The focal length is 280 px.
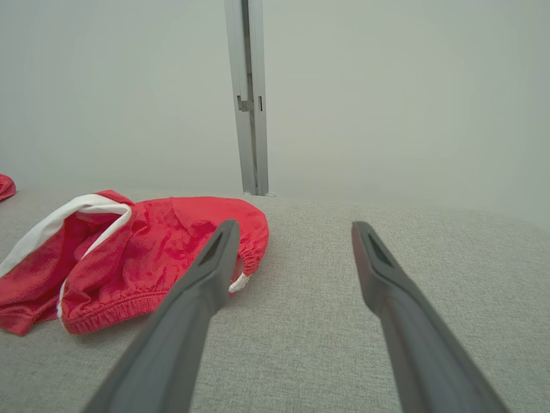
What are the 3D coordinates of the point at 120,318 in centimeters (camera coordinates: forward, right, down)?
(23.2, -12.6, 9.1)

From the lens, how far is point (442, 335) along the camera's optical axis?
2.42 inches

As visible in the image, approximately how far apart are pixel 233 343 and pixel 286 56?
62.5cm

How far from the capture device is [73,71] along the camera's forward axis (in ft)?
2.463

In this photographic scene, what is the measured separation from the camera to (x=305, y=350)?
0.739 ft

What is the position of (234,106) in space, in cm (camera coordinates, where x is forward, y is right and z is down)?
(72.0, -10.3, -25.3)

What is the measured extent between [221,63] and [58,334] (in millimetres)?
631

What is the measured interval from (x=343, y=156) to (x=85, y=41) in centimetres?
72.0

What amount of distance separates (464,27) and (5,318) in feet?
2.803

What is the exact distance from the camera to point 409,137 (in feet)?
2.231

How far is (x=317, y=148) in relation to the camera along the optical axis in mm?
733

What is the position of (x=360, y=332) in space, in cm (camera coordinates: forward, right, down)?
(23.7, 7.3, 10.7)

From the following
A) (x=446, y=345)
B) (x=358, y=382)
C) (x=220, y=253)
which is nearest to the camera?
(x=446, y=345)

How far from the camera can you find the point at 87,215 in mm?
258

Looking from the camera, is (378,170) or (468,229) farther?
(378,170)

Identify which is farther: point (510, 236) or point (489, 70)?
point (489, 70)

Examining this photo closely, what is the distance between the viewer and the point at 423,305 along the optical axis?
69 mm

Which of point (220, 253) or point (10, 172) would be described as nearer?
point (220, 253)

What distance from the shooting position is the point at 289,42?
2.088 feet

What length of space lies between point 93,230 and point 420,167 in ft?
2.327

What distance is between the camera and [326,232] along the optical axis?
372 millimetres

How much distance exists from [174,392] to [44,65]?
101.3cm

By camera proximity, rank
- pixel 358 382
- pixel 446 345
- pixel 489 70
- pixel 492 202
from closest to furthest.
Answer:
pixel 446 345
pixel 358 382
pixel 489 70
pixel 492 202
